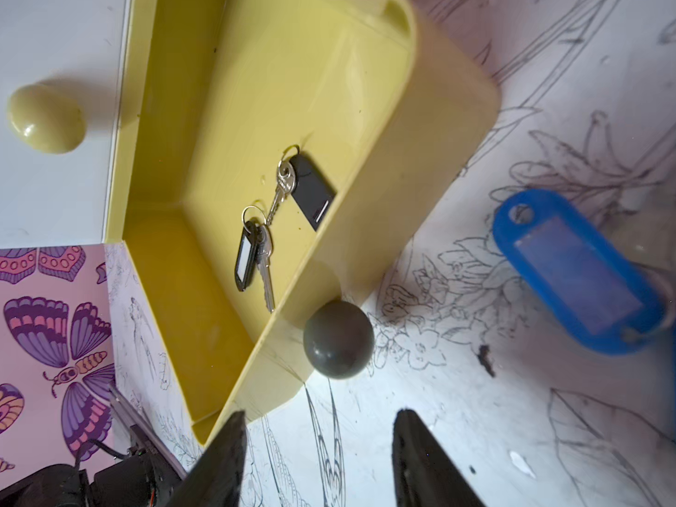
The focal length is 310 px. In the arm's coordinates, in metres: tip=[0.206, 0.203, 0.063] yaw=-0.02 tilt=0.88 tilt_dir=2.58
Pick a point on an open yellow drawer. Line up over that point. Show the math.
Open yellow drawer: at (390, 186)
Going straight down, the gripper lands at: (421, 373)
Error right in the image: about 0.012 m (as if seen from straight overhead; perspective puts the point's pixel left of the landing spot)
Error up in the image: about 0.069 m
Image right, in the arm's axes = (cos(yaw), sin(yaw)) = (cos(-0.02), sin(-0.02)) = (1.000, -0.020)
Image up, in the arm's axes = (-sin(yaw), cos(yaw)) = (0.020, 1.000)
Move = error right * image right + error up * image up = 0.012 * (1.000, -0.020) + 0.069 * (0.020, 1.000) = (0.013, 0.069) m
Target = tip + move = (0.206, 0.203) + (0.013, 0.069) = (0.219, 0.272) m
Length of the move = sqrt(0.013^2 + 0.069^2) = 0.070 m
Lined up before moving (within 0.02 m)? 0.070 >= 0.02, so no
